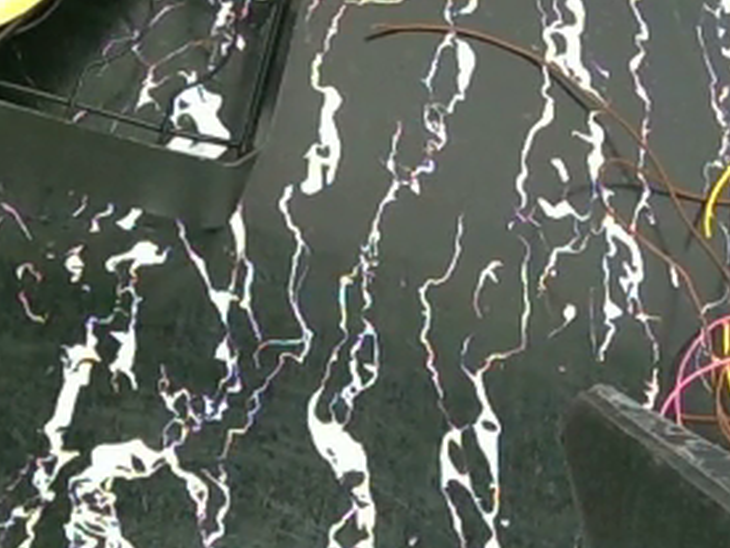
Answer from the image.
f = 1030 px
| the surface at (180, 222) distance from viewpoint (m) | 0.39 |
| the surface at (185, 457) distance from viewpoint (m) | 0.36 |
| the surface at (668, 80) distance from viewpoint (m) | 0.51 |
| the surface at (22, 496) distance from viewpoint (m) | 0.34 |
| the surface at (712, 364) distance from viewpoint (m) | 0.46 |
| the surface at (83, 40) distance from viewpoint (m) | 0.41 |
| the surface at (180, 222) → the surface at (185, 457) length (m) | 0.09 |
